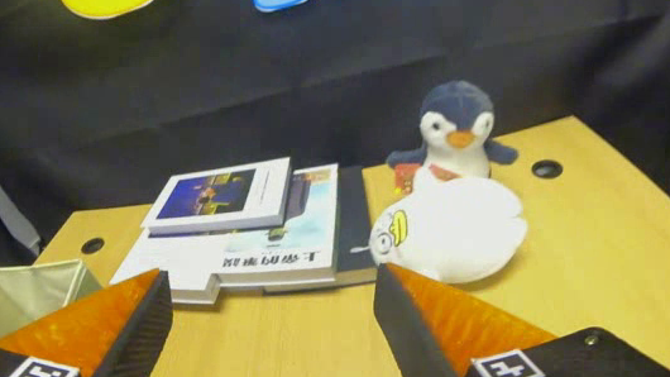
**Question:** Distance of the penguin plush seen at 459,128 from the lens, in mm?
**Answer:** 523 mm

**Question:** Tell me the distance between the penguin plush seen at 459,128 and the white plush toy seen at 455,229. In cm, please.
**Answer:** 15.3 cm

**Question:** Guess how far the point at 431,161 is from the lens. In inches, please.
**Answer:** 22.5 in

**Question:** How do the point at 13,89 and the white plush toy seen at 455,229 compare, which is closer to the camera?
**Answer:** the white plush toy seen at 455,229

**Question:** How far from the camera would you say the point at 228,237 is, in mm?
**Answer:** 601 mm

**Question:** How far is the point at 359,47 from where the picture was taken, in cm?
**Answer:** 73.7 cm

